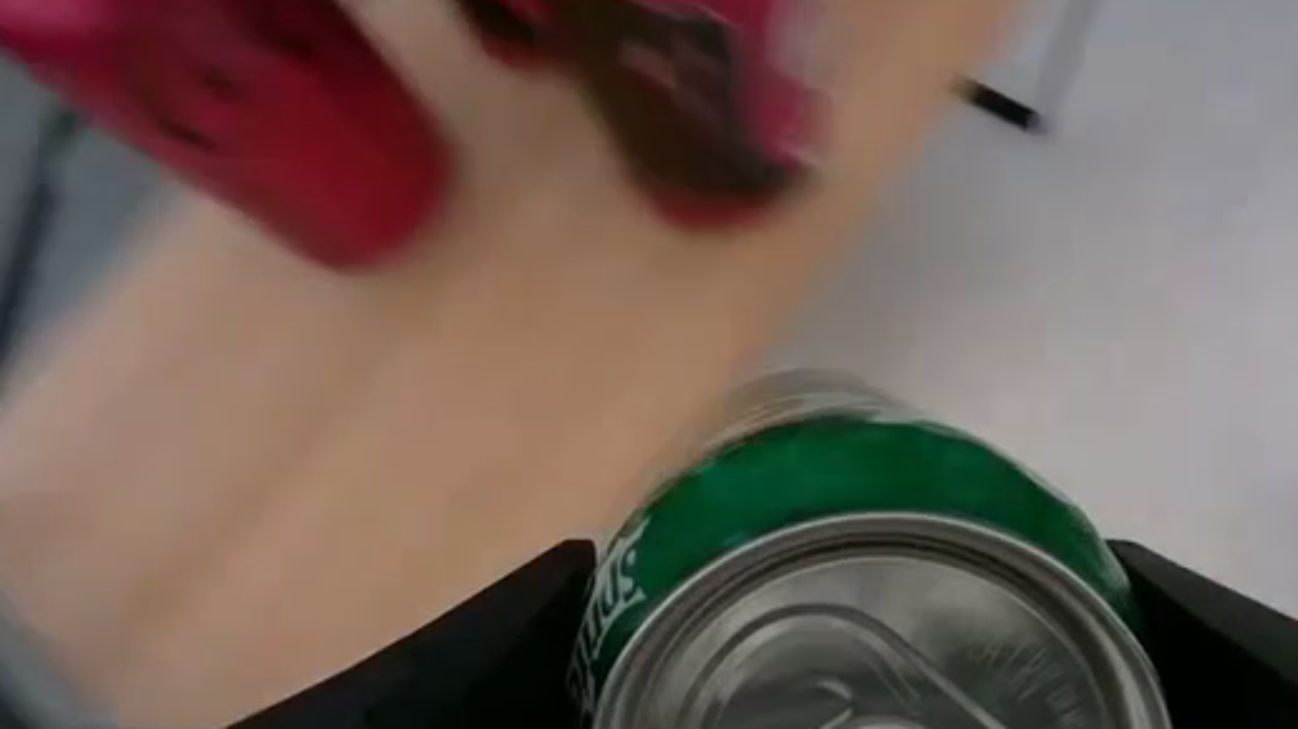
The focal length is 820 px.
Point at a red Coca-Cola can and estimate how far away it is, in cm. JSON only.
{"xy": [691, 54], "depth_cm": 16.7}
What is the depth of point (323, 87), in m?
0.19
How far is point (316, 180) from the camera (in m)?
0.21
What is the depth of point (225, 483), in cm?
24.6
